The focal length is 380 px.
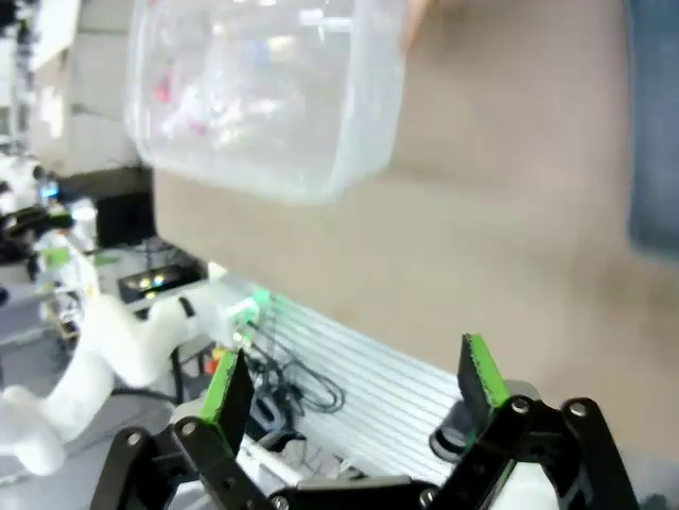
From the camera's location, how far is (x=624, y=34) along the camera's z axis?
0.913 feet

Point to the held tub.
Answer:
(265,159)

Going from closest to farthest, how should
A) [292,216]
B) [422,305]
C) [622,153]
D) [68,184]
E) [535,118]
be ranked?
[622,153], [535,118], [422,305], [292,216], [68,184]

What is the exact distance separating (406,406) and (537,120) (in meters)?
0.61

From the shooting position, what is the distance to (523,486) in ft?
1.44

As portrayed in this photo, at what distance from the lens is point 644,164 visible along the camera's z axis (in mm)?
309

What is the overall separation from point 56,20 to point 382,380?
243.9 centimetres

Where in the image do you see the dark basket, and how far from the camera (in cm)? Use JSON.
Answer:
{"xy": [653, 116], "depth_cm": 28.8}

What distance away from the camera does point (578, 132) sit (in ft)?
1.14

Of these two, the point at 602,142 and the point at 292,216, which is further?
the point at 292,216

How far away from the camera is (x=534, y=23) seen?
33.8cm

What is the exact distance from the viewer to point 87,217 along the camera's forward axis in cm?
165.7

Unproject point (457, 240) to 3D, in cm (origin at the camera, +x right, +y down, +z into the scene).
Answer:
(14.8, -2.7, 46.8)

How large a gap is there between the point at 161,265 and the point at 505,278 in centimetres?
268.9

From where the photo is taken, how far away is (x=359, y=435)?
0.87 metres

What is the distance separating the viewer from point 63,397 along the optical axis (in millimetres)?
632

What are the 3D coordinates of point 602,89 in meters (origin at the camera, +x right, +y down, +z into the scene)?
(0.282, -0.186, 0.316)

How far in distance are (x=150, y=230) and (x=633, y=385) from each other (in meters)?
2.08

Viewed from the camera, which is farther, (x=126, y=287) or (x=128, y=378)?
(x=126, y=287)
